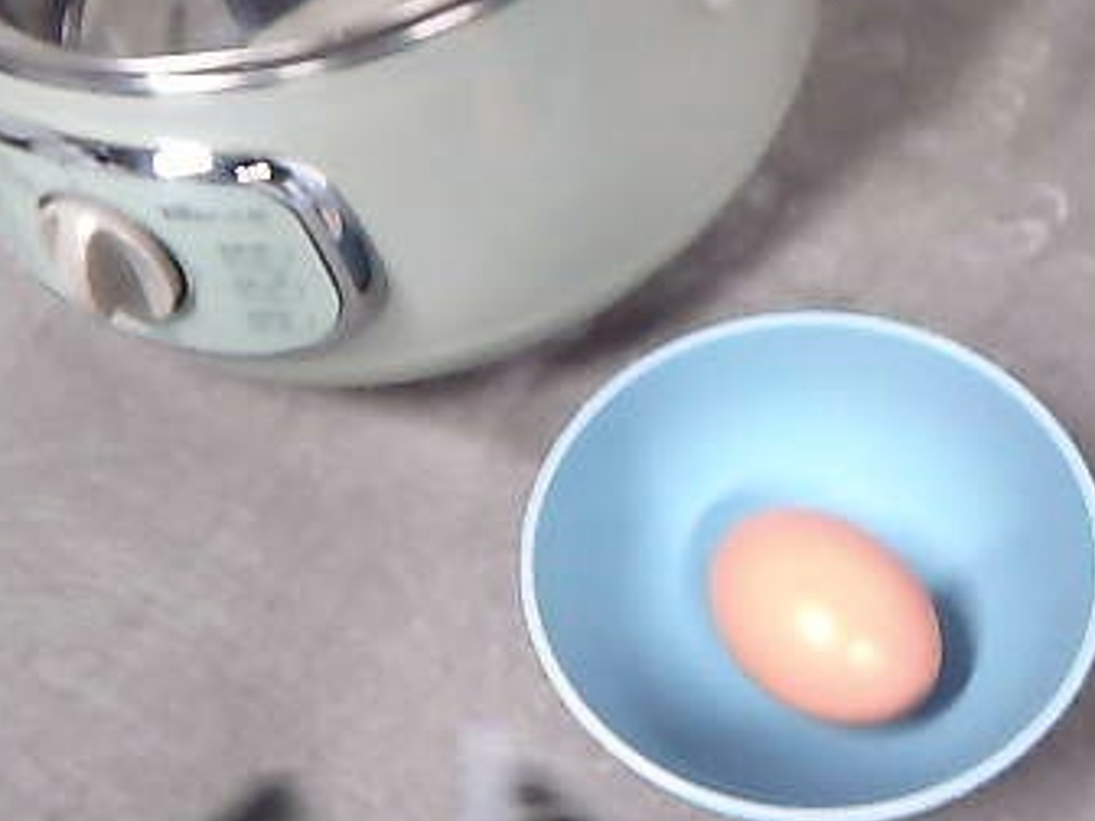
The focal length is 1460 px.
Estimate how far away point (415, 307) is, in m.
0.364
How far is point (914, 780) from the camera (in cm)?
30.4
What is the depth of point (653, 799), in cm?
35.2
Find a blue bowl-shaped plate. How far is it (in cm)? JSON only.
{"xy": [875, 421], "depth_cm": 34.9}
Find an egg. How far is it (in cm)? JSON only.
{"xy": [822, 617], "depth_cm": 32.3}
